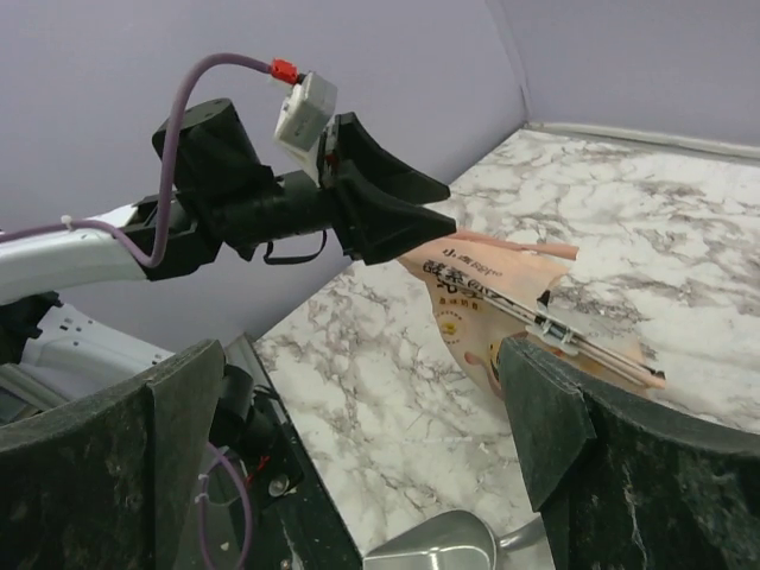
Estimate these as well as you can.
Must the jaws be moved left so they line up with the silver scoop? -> no
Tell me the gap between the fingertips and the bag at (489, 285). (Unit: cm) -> 32.8 centimeters
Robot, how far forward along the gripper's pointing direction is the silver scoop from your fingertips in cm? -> 1.7 centimeters
